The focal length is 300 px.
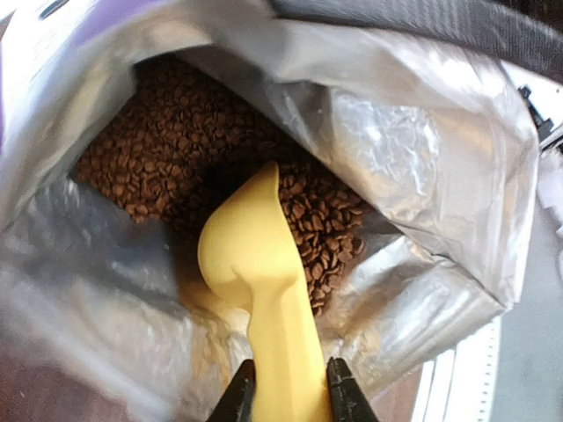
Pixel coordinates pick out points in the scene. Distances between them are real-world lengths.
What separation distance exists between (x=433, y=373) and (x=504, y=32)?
0.300 metres

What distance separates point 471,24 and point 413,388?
28.9cm

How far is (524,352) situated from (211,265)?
1.432 feet

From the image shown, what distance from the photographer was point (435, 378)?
0.798 feet

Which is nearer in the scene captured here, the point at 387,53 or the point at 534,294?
the point at 387,53

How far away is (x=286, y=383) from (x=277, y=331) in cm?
1.9

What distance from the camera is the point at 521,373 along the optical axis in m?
0.282

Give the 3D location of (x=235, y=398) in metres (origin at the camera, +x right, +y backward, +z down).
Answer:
(-0.014, -0.067, 0.047)

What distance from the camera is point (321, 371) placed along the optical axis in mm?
79

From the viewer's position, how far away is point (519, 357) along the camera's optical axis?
291 millimetres

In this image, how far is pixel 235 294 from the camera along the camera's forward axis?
121mm

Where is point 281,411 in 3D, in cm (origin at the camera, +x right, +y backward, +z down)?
(-0.2, -6.5, 4.9)

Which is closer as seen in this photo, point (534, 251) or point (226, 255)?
point (226, 255)

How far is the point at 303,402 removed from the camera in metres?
0.067

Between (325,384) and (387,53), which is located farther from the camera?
(325,384)

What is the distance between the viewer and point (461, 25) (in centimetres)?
3.4

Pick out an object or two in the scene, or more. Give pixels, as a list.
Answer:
- food bag (422,158)

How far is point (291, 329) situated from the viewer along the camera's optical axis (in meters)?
0.090
